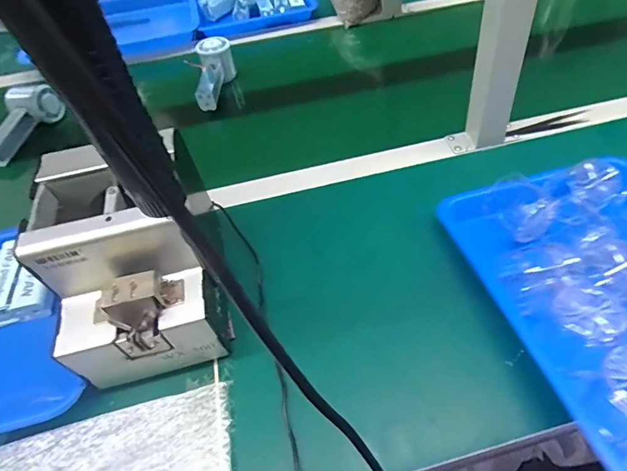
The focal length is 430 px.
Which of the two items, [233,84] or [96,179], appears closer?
[96,179]

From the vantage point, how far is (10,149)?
68.0 cm

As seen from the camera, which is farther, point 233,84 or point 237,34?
point 237,34

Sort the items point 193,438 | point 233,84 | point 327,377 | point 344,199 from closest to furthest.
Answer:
1. point 193,438
2. point 327,377
3. point 344,199
4. point 233,84

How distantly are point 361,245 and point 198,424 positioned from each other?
0.24m

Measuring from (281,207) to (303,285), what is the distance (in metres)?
0.12

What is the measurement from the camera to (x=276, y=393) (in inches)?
15.50

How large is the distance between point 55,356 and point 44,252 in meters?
0.09

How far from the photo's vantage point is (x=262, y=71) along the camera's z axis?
0.89 meters

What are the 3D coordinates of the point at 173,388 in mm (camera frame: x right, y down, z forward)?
(-128, 142, 413)

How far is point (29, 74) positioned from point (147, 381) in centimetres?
76.0

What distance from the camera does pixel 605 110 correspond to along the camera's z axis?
0.57 metres

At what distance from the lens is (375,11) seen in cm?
86.8

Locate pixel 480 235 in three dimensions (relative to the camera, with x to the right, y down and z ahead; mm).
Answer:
(180, 0, 452)

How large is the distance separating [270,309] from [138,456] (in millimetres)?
173

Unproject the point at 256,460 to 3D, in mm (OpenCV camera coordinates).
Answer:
(-46, 184, 361)

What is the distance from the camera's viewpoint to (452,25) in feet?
3.02

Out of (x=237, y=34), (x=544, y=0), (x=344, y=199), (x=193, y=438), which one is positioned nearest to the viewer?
(x=193, y=438)

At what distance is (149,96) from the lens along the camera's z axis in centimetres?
92.8

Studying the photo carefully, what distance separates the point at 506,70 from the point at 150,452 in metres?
0.53

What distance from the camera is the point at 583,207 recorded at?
449 mm

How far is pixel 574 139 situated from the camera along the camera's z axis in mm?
562

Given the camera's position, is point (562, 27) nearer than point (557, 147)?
No
